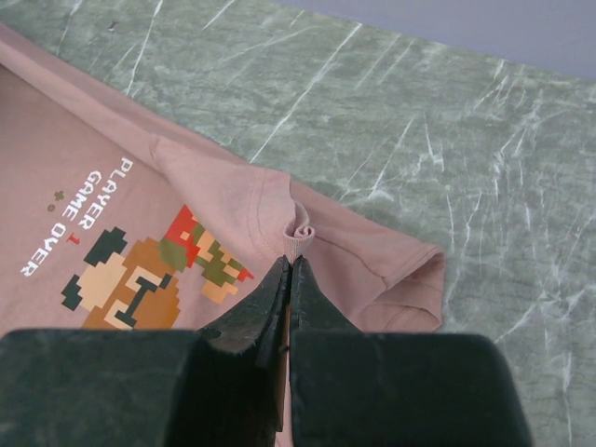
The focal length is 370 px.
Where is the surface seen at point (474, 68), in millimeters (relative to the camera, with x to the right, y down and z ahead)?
(184, -166, 394)

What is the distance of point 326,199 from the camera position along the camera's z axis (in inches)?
12.79

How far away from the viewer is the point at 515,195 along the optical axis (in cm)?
34.9

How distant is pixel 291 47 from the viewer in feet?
1.341

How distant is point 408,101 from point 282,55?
0.485 feet

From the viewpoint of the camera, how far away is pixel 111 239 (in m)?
0.345

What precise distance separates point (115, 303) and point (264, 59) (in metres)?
0.294

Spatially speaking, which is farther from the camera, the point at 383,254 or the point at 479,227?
the point at 479,227

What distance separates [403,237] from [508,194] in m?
0.128

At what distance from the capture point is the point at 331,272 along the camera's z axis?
291mm

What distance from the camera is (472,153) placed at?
14.32 inches

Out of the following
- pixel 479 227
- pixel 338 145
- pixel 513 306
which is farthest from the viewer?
pixel 338 145

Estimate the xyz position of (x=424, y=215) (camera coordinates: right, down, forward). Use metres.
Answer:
(0.112, -0.006, 0.346)

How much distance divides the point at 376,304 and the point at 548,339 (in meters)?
0.149

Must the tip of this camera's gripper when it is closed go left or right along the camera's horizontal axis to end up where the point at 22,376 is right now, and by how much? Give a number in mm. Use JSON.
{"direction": "left", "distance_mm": 19}

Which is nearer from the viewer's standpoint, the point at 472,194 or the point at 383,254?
the point at 383,254

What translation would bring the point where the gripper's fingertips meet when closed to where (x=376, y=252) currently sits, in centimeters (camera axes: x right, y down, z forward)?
(6.2, 0.6, 14.2)

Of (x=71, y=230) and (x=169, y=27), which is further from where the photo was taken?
(x=169, y=27)

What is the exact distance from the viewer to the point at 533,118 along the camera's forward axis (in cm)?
37.3

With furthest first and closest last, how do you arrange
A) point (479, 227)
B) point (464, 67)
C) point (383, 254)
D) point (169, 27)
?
point (169, 27), point (464, 67), point (479, 227), point (383, 254)

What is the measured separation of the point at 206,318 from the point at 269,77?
0.258m

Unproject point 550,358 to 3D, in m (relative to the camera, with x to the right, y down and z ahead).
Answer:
(0.207, 0.115, 0.305)

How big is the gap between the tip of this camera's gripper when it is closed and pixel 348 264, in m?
0.150

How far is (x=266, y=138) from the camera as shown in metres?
0.375

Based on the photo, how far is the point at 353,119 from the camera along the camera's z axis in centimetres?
37.9

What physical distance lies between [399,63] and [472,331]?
283 mm

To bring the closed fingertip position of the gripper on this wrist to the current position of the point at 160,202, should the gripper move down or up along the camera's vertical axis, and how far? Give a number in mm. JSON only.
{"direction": "up", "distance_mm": 37}
